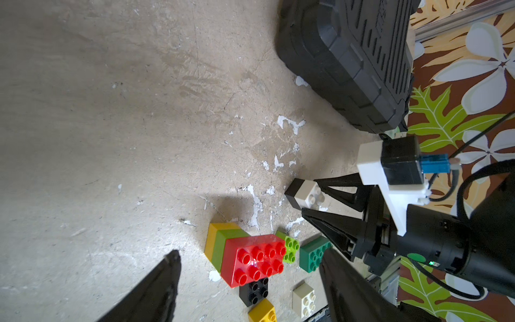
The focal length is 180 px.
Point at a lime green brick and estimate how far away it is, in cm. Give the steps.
Position in the image: (292, 243)
Edges: (286, 234), (294, 262)
Span in pixels = √((294 − 286)² + (262 − 234)²) = 29 px
Actual span ≈ 4.1 cm
Depth = focal length × actual span / span in pixels = 180 × 4.1 / 29 = 25.4 cm
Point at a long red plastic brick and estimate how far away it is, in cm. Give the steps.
Position in the image: (253, 255)
Edges: (221, 265), (284, 255)
Span in pixels = √((284 − 221)² + (265 − 255)²) = 64 px
Actual span ≈ 6.2 cm
Depth = focal length × actual span / span in pixels = 180 × 6.2 / 64 = 17.4 cm
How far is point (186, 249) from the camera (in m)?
0.186
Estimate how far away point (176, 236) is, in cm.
18.0
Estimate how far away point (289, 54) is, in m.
0.219
